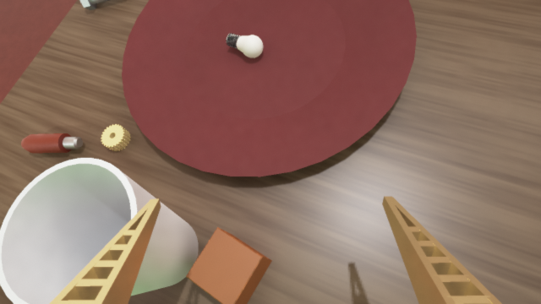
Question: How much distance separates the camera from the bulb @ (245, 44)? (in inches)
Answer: Somewhere near 11.2 inches.

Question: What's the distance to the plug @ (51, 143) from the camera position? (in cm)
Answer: Close to 28.8 centimetres.

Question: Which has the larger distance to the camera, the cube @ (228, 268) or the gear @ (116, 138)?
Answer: I think the gear.

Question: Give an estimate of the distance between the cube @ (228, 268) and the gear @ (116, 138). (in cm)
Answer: Straight line: 16.0 centimetres.

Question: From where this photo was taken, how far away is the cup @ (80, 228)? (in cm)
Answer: 20.3 centimetres, roughly.

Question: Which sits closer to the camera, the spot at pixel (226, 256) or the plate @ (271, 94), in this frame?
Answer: The spot at pixel (226, 256).

